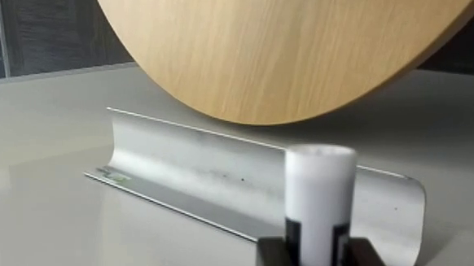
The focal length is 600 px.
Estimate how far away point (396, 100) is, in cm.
87.6
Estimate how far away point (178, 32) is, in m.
0.753
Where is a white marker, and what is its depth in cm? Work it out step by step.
Location: (319, 164)
Edges: (287, 246), (344, 246)
Size in the image = 344 - 287 = 57 px
Actual size ≈ 1.5 cm
Depth = focal length × actual size / size in the image = 600 × 1.5 / 57 = 15.8 cm
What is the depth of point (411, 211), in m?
0.338
